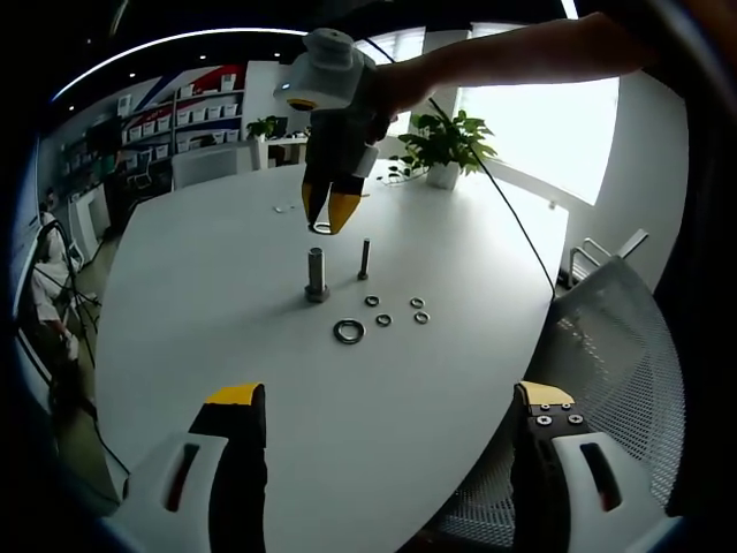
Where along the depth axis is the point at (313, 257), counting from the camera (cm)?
about 27.0 centimeters
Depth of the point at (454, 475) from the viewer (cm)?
about 15.0 centimeters
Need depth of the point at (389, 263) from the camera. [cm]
about 40.6 centimeters
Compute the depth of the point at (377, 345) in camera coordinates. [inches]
about 10.3 inches
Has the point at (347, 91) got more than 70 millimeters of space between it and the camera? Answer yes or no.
yes
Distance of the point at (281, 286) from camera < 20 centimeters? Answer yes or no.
no
